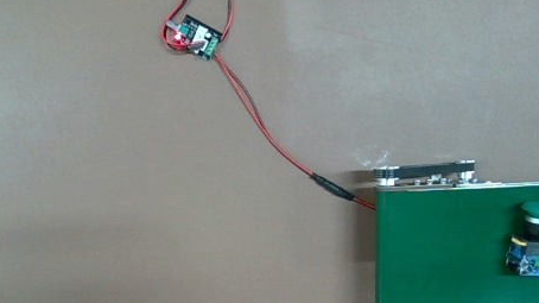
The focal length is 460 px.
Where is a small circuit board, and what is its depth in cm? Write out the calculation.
Position in the image: (196, 32)
Edges: (178, 27), (215, 47)
Apparent size = sqrt((215 - 178)^2 + (47 - 27)^2) = 42 px
Actual size ≈ 5.0 cm
Depth = focal length * actual size / apparent size = 460 * 5.0 / 42 = 54.8 cm
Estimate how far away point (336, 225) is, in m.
0.586
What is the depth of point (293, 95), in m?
0.560
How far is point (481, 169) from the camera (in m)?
0.566
